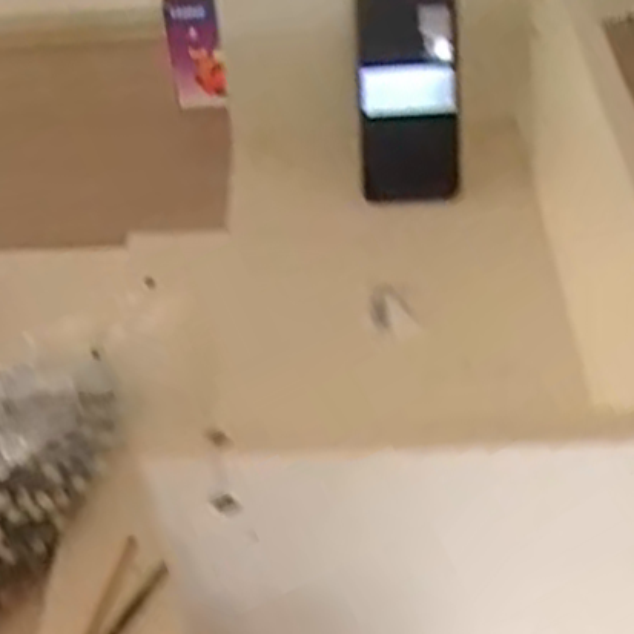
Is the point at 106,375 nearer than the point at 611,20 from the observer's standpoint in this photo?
Yes

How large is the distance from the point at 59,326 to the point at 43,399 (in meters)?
0.15

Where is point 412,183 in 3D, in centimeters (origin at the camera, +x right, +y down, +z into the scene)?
(7.4, -10.4, 82.9)

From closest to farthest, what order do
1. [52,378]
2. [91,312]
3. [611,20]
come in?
1. [52,378]
2. [91,312]
3. [611,20]

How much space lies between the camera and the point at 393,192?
2.747ft

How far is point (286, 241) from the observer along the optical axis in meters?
0.84

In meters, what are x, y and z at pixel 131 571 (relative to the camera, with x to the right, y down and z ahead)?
(-0.149, 0.204, 0.835)

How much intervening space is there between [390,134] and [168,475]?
437mm

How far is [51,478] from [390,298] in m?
0.33

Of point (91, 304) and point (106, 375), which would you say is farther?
point (91, 304)

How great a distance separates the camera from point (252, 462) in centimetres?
44.9

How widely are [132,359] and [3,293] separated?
268 mm

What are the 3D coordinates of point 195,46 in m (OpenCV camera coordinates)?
(-0.299, -0.665, 2.595)

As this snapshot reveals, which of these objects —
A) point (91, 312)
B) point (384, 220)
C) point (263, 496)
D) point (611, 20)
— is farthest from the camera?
point (611, 20)

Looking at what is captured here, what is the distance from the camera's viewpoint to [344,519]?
1.545 ft

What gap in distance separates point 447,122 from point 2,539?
0.47m

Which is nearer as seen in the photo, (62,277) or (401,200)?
(401,200)

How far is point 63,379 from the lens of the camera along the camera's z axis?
0.91 metres

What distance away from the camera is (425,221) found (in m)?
0.81

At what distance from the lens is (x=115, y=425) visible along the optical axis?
0.91 meters

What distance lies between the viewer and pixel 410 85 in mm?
797

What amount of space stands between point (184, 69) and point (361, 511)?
7.821 ft

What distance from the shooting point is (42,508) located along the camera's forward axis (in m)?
0.84
